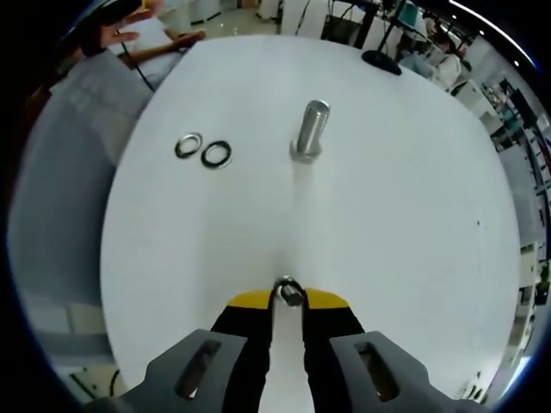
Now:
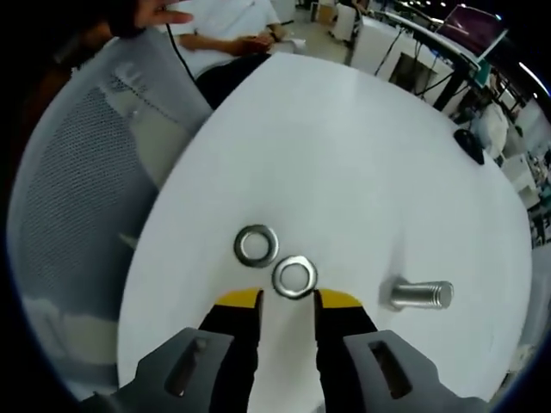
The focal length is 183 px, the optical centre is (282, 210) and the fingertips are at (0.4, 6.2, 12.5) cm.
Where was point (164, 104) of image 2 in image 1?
[119, 103]
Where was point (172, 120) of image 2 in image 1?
[125, 111]
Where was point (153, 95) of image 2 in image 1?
[109, 98]
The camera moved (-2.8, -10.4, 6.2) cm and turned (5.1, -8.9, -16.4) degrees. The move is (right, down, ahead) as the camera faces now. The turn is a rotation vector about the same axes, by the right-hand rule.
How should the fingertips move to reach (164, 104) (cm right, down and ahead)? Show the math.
Same point in image 1: (119, 103)
Lens distortion: too large to triangulate
Depth ≈ 15.0 cm
Right of the camera ≈ -13.5 cm
Down from the camera ≈ -12.1 cm
From the fingertips = (right, down, depth) − fingertips = (-13.5, -12.1, 15.0) − (0.4, 6.2, 12.5) = (-13.9, -18.3, 2.5) cm
Would closing now pinch that exact spot? no
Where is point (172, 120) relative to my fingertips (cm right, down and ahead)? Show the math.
Same point in image 1: (125, 111)
Lens distortion: too large to triangulate
Depth ≈ 16.8 cm
Right of the camera ≈ -13.0 cm
Down from the camera ≈ -10.5 cm
From the fingertips = (right, down, depth) − fingertips = (-13.0, -10.5, 16.8) − (0.4, 6.2, 12.5) = (-13.4, -16.7, 4.3) cm
Would closing now pinch that exact spot? no
